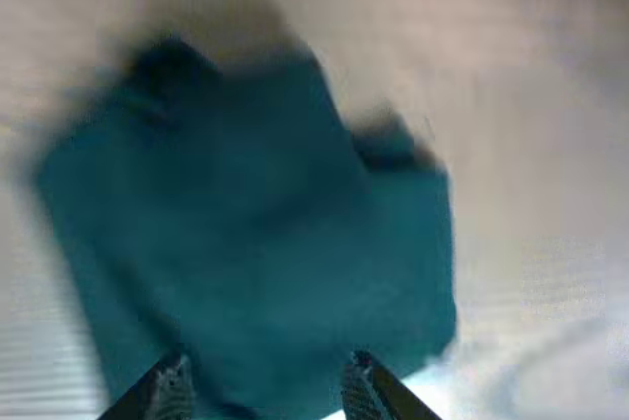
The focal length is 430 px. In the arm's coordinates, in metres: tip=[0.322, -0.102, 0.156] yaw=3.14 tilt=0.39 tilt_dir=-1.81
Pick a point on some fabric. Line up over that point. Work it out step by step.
Fabric: at (252, 222)
Spot straight below the gripper: (241, 259)
Offset right in the picture ≈ 0.006 m
Offset up in the picture ≈ 0.021 m
Picture right, in the arm's axes = (cos(yaw), sin(yaw)) = (cos(3.14), sin(3.14)) = (-1.000, 0.002)
Picture up, in the arm's axes = (-sin(yaw), cos(yaw)) = (-0.002, -1.000)
Move = offset right * picture right + offset up * picture up = 0.006 * (-1.000, 0.002) + 0.021 * (-0.002, -1.000) = (-0.006, -0.021) m
Target = tip + move = (0.322, -0.102) + (-0.006, -0.021) = (0.316, -0.123) m
Length of the move = sqrt((-0.006)^2 + (-0.021)^2) = 0.022 m
Lined up to begin with (within 0.02 m)? 0.022 >= 0.02, so no
